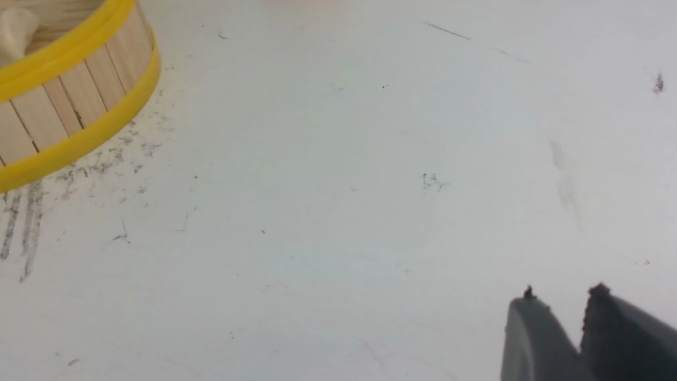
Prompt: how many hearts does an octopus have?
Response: three

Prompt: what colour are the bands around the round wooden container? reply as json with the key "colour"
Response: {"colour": "yellow"}

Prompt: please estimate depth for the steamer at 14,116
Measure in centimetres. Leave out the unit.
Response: 32.7

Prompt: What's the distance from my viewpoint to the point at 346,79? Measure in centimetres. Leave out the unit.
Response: 39.3

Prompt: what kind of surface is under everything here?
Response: it's a white surface with dark scuffs and scratches on it.

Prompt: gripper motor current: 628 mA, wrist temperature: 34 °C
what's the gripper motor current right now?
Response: 628 mA

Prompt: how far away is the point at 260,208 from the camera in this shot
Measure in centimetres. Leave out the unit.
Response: 32.0

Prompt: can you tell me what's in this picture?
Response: a round slatted wooden container with something pale inside sits at the top left of a scuffed white surface, with dark gripper tips showing at the bottom right.

